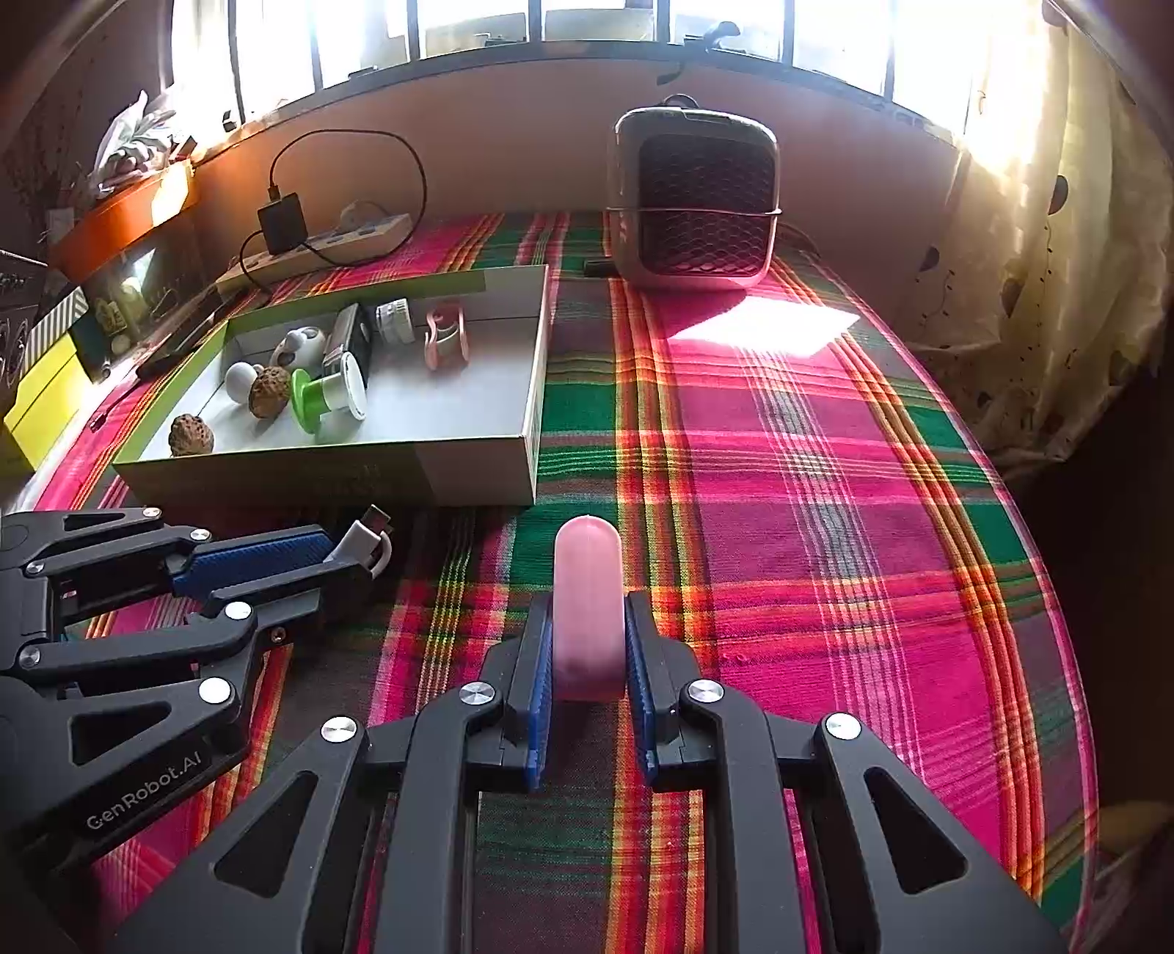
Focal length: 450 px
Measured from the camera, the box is 15 centimeters away.
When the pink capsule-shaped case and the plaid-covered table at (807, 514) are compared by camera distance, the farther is the plaid-covered table.
